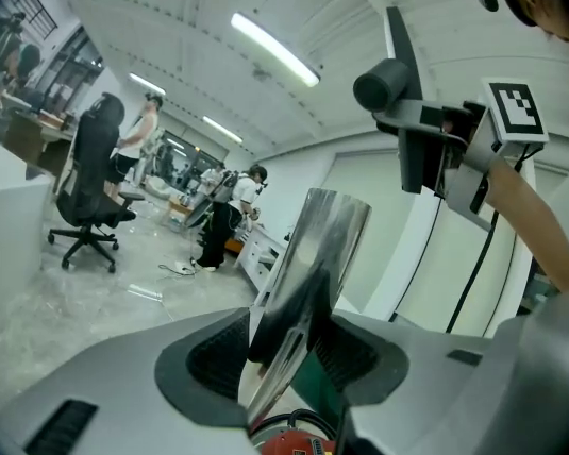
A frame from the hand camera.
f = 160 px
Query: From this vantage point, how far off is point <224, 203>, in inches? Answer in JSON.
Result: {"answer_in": 71.1}
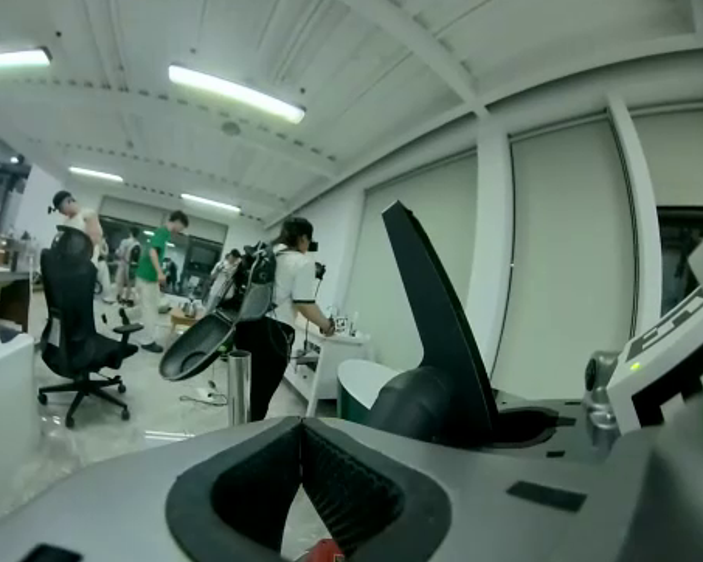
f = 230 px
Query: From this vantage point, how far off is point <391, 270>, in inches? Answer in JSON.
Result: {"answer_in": 95.1}
